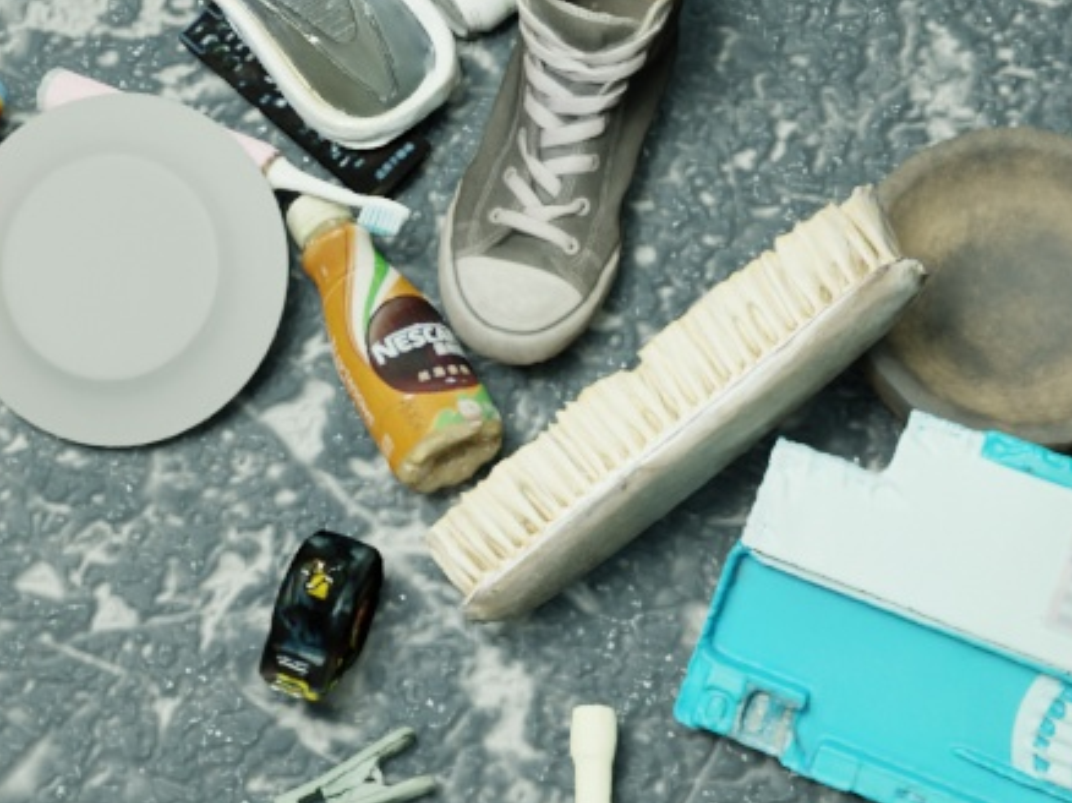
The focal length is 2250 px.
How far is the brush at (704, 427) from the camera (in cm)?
103.8
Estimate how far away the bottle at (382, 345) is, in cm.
111.7
